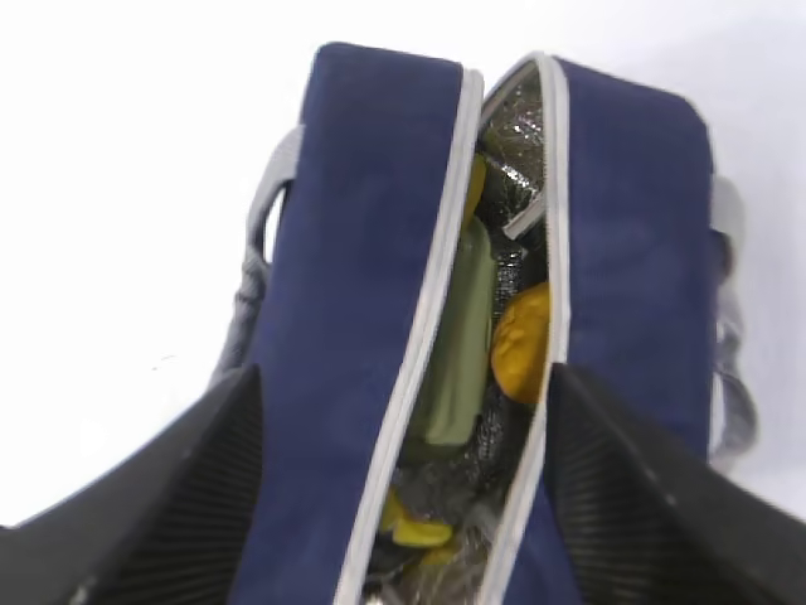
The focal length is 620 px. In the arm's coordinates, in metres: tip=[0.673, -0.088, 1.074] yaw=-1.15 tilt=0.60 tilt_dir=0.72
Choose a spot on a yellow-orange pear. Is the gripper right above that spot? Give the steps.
Yellow-orange pear: pixel (523, 344)
Spot straight below the gripper: (473, 382)
Offset right in the picture ≈ 0.026 m
Offset up in the picture ≈ 0.019 m
Picture right, in the arm's axes = (cos(yaw), sin(yaw)) = (cos(-1.15), sin(-1.15)) = (0.408, -0.913)
Picture up, in the arm's axes = (-sin(yaw), cos(yaw)) = (0.913, 0.408)
Move = offset right · picture right + offset up · picture up = 0.026 · (0.408, -0.913) + 0.019 · (0.913, 0.408) = (0.028, -0.016) m
Goal = tip + move = (0.673, -0.088) + (0.028, -0.016) = (0.701, -0.104) m
Length of the move = √(0.028² + (-0.016)²) = 0.032 m
Lined up (within 0.02 m)? 0.032 ≥ 0.02, so no
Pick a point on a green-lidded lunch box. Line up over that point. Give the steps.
Green-lidded lunch box: pixel (460, 342)
Spot straight below the gripper: (473, 382)
Offset right in the picture ≈ -0.007 m
Offset up in the picture ≈ 0.021 m
Picture right, in the arm's axes = (cos(yaw), sin(yaw)) = (cos(-1.15), sin(-1.15)) = (0.408, -0.913)
Picture up, in the arm's axes = (-sin(yaw), cos(yaw)) = (0.913, 0.408)
Move = offset right · picture right + offset up · picture up = -0.007 · (0.408, -0.913) + 0.021 · (0.913, 0.408) = (0.016, 0.015) m
Goal = tip + move = (0.673, -0.088) + (0.016, 0.015) = (0.689, -0.073) m
Length of the move = √(0.016² + 0.015²) = 0.022 m
Lined up to begin with (within 0.02 m)? 0.022 ≥ 0.02, so no
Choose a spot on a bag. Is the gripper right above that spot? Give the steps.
Bag: pixel (359, 252)
Spot straight below the gripper: (473, 382)
Offset right in the picture ≈ -0.027 m
Offset up in the picture ≈ 0.045 m
Picture right, in the arm's axes = (cos(yaw), sin(yaw)) = (cos(-1.15), sin(-1.15)) = (0.408, -0.913)
Picture up, in the arm's axes = (-sin(yaw), cos(yaw)) = (0.913, 0.408)
Move = offset right · picture right + offset up · picture up = -0.027 · (0.408, -0.913) + 0.045 · (0.913, 0.408) = (0.030, 0.043) m
Goal = tip + move = (0.673, -0.088) + (0.030, 0.043) = (0.703, -0.045) m
Length of the move = √(0.030² + 0.043²) = 0.052 m
Lined up (within 0.02 m)? 0.052 ≥ 0.02, so no
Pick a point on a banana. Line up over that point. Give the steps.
Banana: pixel (422, 531)
Spot straight below the gripper: (473, 382)
Offset right in the picture ≈ -0.023 m
Offset up in the picture ≈ -0.066 m
Picture right, in the arm's axes = (cos(yaw), sin(yaw)) = (cos(-1.15), sin(-1.15)) = (0.408, -0.913)
Picture up, in the arm's axes = (-sin(yaw), cos(yaw)) = (0.913, 0.408)
Move = offset right · picture right + offset up · picture up = -0.023 · (0.408, -0.913) + (-0.066) · (0.913, 0.408) = (-0.070, -0.006) m
Goal = tip + move = (0.673, -0.088) + (-0.070, -0.006) = (0.603, -0.094) m
Length of the move = √((-0.070)² + (-0.006)²) = 0.070 m
Lined up to begin with (within 0.02 m)? 0.070 ≥ 0.02, so no
